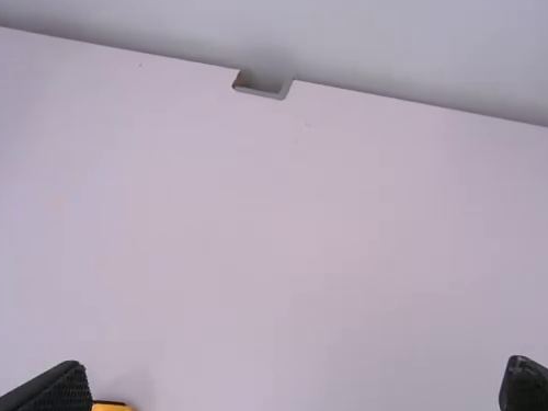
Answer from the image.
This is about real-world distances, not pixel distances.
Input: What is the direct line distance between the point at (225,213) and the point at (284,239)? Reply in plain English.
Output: 6.4 centimeters or so.
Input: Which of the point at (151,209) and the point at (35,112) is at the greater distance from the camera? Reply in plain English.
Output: The point at (35,112) is the farther one.
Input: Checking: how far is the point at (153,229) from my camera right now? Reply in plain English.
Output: It's 41.4 centimeters away.
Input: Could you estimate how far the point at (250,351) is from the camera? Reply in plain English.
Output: 34.6 centimeters from the camera.
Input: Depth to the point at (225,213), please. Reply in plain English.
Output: I'd estimate 41.3 centimeters.
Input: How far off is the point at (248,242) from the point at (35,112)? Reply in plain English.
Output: Around 31.5 centimeters, point to point.
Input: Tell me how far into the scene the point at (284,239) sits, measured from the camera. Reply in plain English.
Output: Looks like 39.0 centimeters.
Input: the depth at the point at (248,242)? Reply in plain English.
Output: It's 39.4 centimeters away.
